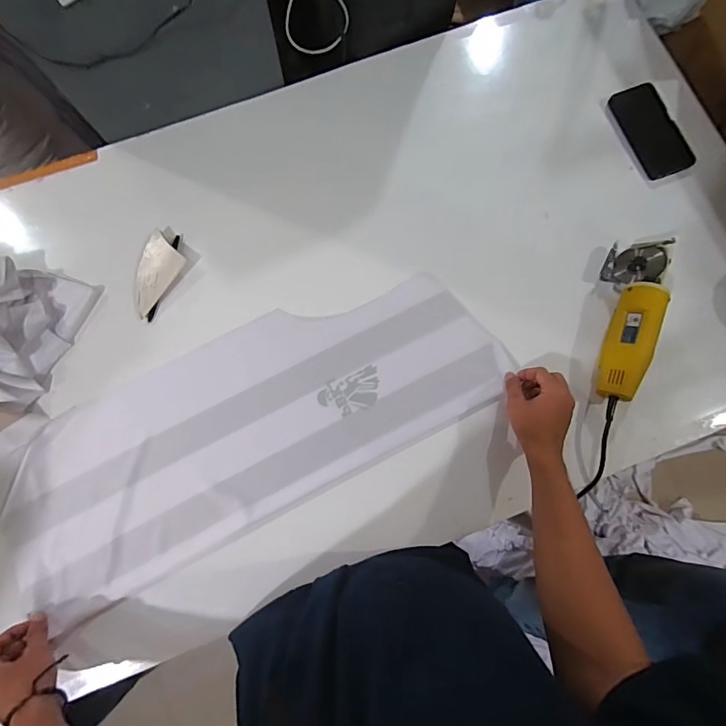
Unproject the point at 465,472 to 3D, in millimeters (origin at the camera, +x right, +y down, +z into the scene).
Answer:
(148, 158, 582)

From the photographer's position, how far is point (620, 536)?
1.253 m

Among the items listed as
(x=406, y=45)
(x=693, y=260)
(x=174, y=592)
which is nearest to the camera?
(x=174, y=592)

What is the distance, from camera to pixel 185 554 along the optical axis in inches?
22.22

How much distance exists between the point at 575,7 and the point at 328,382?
31.46 inches

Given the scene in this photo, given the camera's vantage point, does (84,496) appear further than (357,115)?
No

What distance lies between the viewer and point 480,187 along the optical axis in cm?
65.7

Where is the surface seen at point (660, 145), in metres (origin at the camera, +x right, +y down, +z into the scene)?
(0.490, -0.358, 0.668)

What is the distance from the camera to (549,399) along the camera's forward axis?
536 millimetres

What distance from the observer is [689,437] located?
0.599 meters

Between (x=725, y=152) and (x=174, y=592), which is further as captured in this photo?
(x=725, y=152)

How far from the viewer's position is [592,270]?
24.63 inches

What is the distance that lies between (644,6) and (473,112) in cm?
39.2

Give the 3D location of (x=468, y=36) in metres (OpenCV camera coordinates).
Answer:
(0.185, -0.572, 0.711)

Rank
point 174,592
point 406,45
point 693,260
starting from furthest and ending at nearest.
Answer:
point 406,45
point 693,260
point 174,592

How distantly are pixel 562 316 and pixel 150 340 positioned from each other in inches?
24.84

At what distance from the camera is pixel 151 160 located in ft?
2.212

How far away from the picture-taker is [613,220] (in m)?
0.642

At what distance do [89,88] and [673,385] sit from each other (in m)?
0.957

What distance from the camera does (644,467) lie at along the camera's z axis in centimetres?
130.4

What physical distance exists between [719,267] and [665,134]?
9.45 inches

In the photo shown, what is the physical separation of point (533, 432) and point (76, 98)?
802mm

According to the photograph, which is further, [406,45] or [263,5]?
[406,45]
